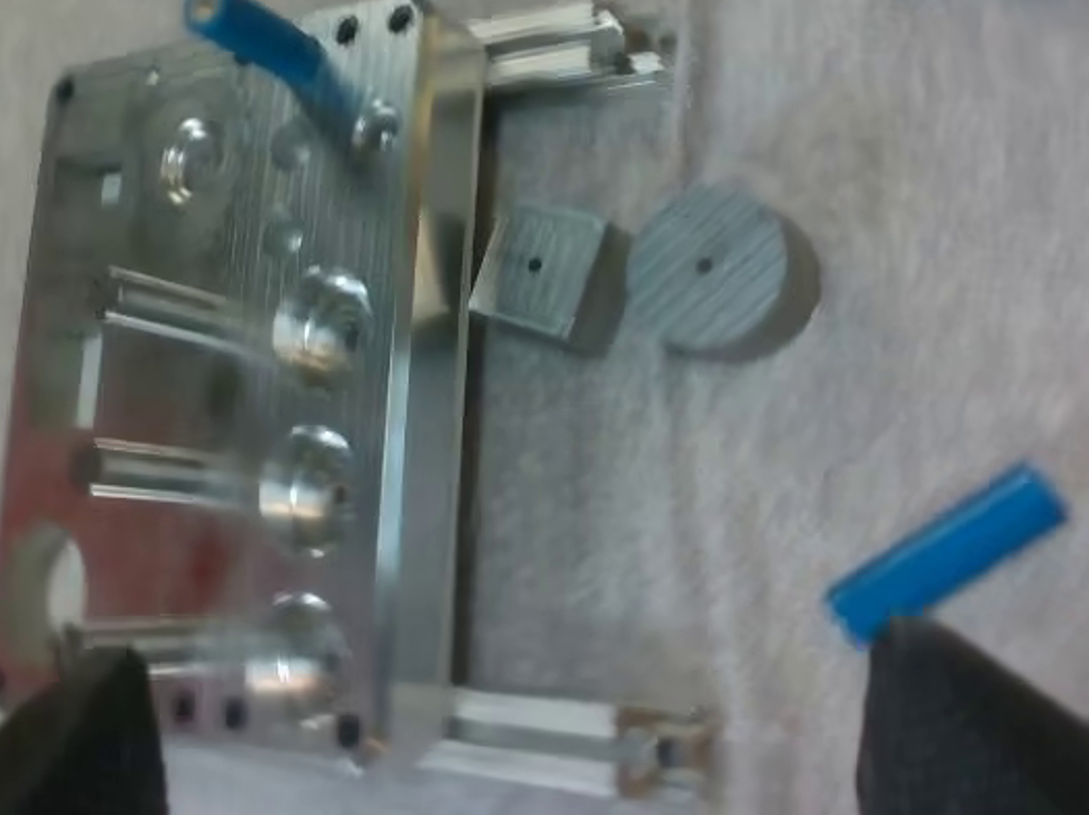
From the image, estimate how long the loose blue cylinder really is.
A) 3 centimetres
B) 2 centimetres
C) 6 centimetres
C
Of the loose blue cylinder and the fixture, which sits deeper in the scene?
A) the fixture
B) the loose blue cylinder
A
